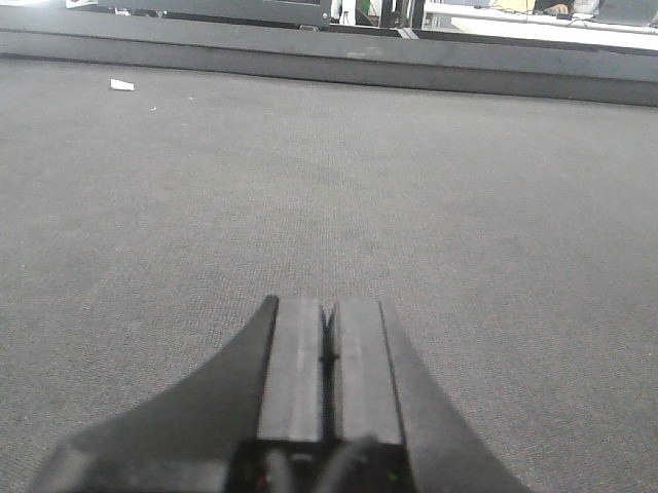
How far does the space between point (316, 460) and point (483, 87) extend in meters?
0.96

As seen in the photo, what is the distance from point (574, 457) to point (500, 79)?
814mm

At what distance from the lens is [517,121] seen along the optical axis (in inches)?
29.84

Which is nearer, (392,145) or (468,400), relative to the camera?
(468,400)

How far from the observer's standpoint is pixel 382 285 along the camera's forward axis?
0.35 meters

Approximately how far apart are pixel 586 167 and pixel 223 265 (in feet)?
1.51

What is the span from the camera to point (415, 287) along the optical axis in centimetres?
35.5

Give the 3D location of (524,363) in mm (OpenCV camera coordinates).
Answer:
(119, 80, 293)

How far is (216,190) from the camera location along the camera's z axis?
0.47 metres

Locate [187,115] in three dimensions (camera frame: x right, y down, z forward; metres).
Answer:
(-0.167, -0.140, 0.657)

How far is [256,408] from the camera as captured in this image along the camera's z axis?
76 mm

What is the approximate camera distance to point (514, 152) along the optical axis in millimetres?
627

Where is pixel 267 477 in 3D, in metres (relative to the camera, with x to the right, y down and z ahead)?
(-0.007, 0.035, 0.070)

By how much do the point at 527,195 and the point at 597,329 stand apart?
0.21m

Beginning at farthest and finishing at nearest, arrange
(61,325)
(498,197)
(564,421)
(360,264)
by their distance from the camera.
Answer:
(498,197) → (360,264) → (61,325) → (564,421)

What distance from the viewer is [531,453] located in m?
0.24

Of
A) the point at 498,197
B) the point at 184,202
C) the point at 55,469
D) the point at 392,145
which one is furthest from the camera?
the point at 392,145

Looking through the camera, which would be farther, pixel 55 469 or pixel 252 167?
pixel 252 167

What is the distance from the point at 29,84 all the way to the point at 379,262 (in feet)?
2.05

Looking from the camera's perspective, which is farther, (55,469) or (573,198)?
(573,198)

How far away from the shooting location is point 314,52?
892 millimetres

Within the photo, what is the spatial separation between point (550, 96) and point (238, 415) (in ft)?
3.31

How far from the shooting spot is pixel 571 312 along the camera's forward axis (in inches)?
13.46
